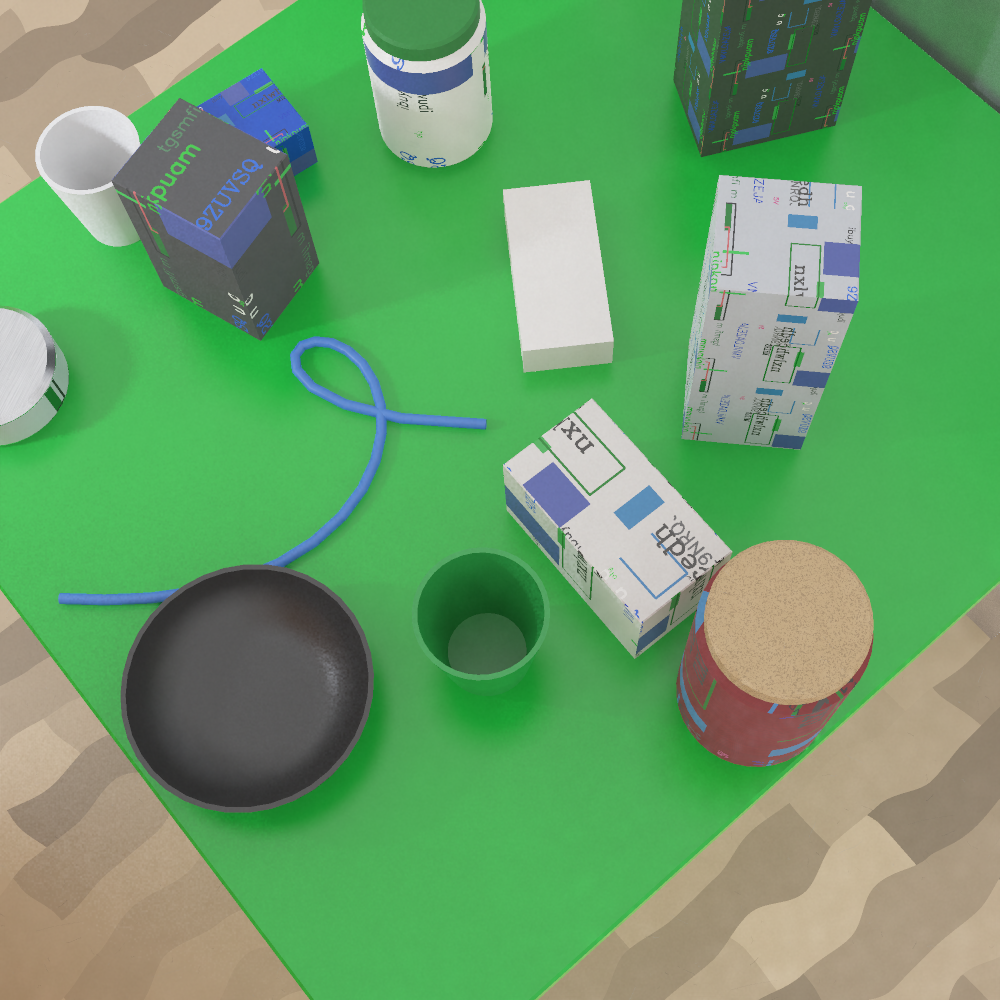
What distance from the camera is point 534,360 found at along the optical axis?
91.7 cm

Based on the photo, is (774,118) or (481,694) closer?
(481,694)

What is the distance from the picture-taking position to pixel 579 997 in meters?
1.43

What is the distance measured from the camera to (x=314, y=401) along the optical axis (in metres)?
0.93

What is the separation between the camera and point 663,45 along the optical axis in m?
1.02

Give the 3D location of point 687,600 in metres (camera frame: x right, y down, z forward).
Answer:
(0.106, 0.057, 0.828)

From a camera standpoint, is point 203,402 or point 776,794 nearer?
point 203,402

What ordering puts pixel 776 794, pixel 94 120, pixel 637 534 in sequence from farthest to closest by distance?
1. pixel 776 794
2. pixel 94 120
3. pixel 637 534

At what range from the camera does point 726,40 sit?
34.40 inches

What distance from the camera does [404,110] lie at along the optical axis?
92.9 centimetres

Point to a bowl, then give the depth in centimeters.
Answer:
[247,688], 85.8 centimeters

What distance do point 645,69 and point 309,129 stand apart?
23.4cm

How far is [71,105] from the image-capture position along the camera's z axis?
1.83 metres

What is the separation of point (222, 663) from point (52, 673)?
775 millimetres

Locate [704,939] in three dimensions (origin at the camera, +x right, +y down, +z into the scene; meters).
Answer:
(0.201, 0.431, 1.445)

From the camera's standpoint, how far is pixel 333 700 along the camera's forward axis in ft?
2.79

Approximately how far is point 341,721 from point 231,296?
269 mm

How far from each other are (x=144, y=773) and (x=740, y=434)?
40.5 centimetres
